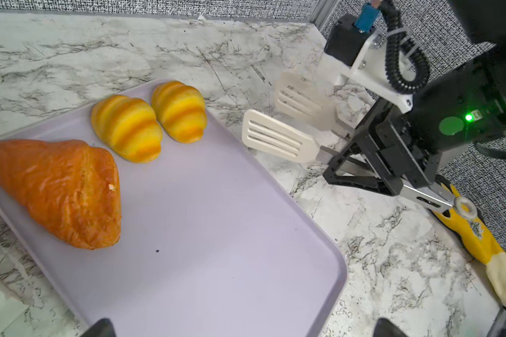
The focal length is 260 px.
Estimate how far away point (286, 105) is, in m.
0.34
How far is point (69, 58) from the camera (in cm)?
36.8
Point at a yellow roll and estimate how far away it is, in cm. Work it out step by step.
Pixel: (125, 123)
Edges: (111, 148), (148, 104)
Size in pixels = √((148 - 111)² + (148 - 104)²) = 57 px
Real size ≈ 6.5 cm
Depth = focal length × real size / size in pixels = 260 × 6.5 / 57 = 29.6 cm
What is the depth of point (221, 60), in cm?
48.9
